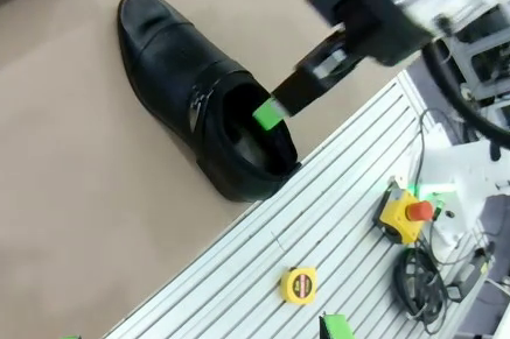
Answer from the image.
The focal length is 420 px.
**Question:** How wide is the shoe at 187,82, so I know how far to open the claw, in centimetres?
**Answer:** 9.7

**Question:** What distance is the shoe at 187,82 from the camera at, in centimetres?
**Answer:** 40.8

